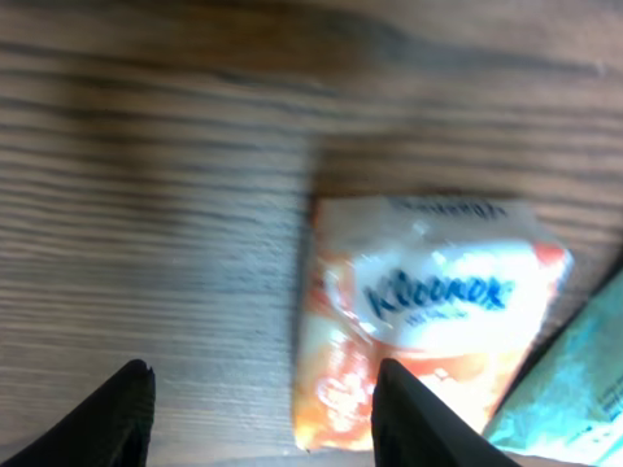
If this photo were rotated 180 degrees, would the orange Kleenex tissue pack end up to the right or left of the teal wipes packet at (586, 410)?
right
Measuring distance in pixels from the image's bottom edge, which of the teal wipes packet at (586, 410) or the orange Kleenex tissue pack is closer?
the teal wipes packet
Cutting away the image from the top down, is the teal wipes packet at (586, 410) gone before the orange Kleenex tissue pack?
no
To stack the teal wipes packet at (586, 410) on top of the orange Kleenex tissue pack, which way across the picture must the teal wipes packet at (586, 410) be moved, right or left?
left
